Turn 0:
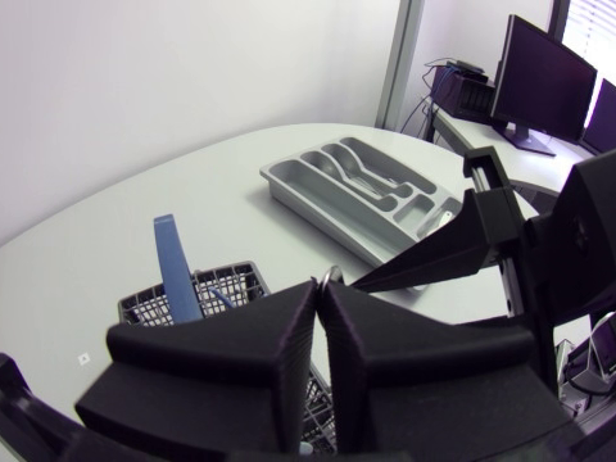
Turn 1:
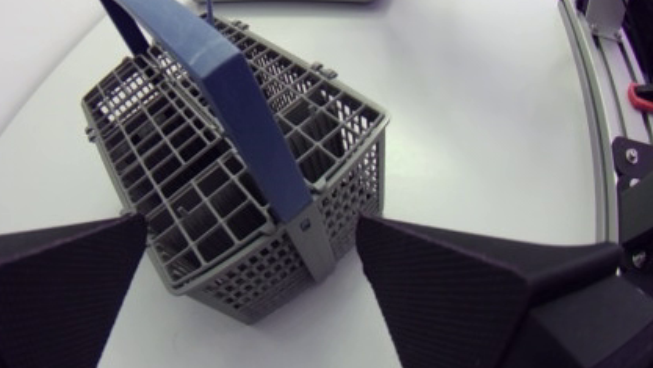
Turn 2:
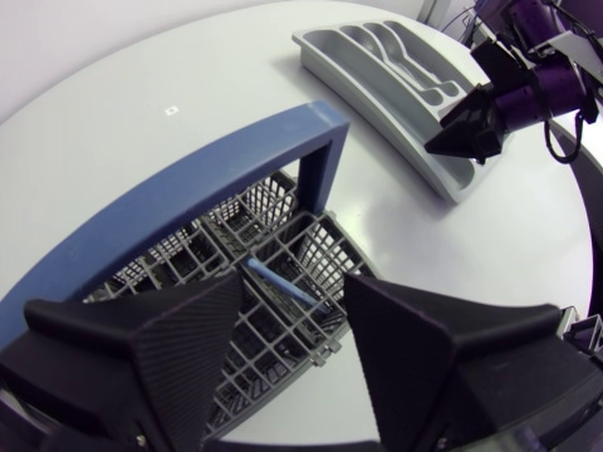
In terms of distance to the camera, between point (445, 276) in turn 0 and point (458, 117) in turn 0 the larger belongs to point (458, 117) in turn 0.
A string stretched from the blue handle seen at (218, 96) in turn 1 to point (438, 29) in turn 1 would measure 15 inches.
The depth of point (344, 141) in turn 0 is 27 inches.
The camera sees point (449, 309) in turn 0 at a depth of 16 inches.
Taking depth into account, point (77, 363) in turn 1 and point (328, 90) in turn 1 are 8 inches apart.
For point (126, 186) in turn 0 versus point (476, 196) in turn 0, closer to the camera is point (476, 196) in turn 0.
